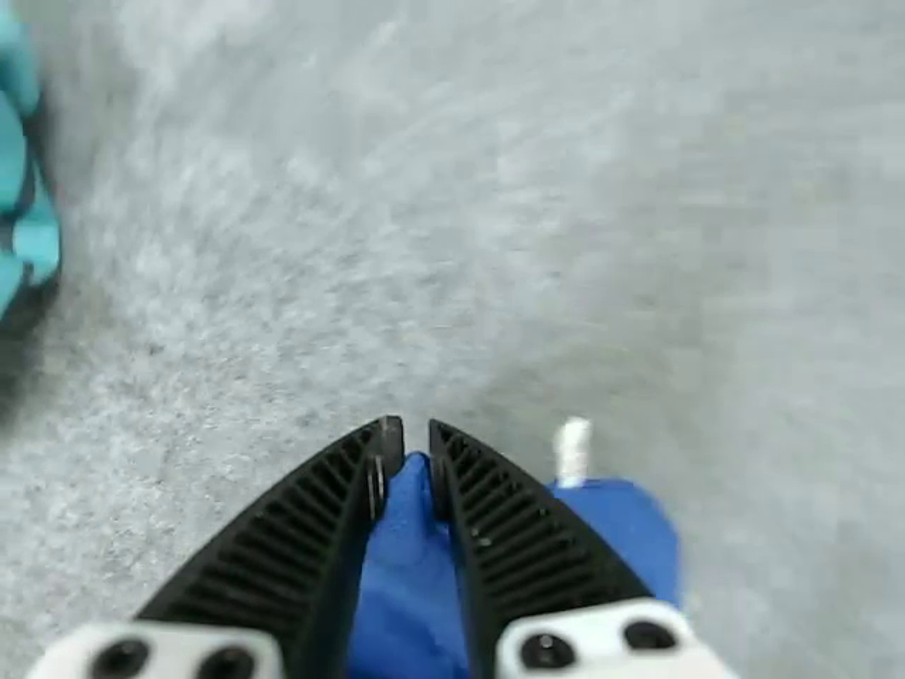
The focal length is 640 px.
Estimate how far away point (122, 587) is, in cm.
21.0
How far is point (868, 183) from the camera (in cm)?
24.2
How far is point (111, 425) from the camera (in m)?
0.20
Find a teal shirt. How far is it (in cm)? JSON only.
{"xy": [21, 211], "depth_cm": 17.4}
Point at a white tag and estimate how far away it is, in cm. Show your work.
Position in the image: (573, 450)
Endpoints: (553, 450), (588, 454)
Size in pixels = √((588 - 553)² + (454 - 450)²) = 35 px
True size ≈ 1.4 cm
Distance from the camera = focal length × true size / size in pixels = 640 × 1.4 / 35 = 25.6 cm
